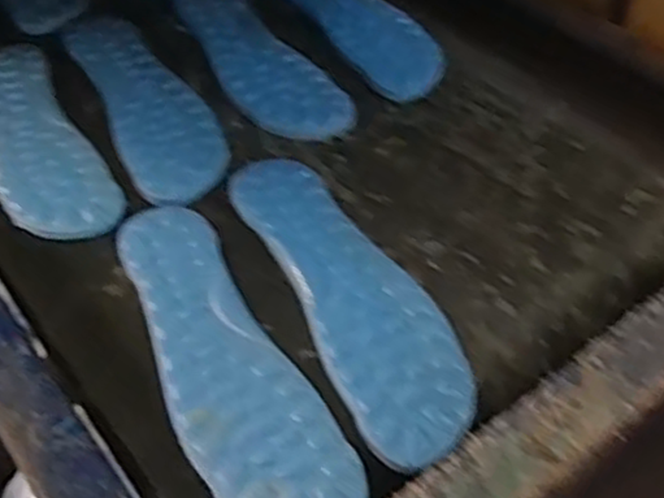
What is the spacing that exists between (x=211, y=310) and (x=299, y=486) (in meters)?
0.128

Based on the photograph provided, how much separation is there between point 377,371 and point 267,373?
0.064m

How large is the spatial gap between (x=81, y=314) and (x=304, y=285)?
0.145m

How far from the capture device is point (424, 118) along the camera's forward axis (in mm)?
623

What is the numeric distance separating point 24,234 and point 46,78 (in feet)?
0.521

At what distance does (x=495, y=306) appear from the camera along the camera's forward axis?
51.0 centimetres

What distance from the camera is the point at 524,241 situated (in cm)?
54.4

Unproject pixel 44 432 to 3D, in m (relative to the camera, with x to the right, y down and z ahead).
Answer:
(-0.161, 0.102, 0.415)

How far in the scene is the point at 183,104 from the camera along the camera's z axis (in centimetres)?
61.0

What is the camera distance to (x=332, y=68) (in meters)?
0.653

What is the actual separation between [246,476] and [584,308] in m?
0.247

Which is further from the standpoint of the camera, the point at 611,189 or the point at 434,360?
the point at 611,189

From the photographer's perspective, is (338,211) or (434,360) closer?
(434,360)

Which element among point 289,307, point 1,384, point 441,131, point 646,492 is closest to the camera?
point 1,384

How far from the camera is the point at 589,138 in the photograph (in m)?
0.613

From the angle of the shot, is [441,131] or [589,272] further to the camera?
[441,131]

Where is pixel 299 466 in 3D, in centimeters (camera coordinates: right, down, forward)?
(-1.9, 11.6, 41.6)

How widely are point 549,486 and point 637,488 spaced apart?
0.153m

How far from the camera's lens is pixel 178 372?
0.448 meters

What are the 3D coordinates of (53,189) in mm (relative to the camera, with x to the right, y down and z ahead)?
(-202, -43, 539)

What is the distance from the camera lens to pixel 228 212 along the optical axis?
0.542 meters

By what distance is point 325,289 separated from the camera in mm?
493

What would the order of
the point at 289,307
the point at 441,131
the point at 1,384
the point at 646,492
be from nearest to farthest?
1. the point at 1,384
2. the point at 289,307
3. the point at 646,492
4. the point at 441,131
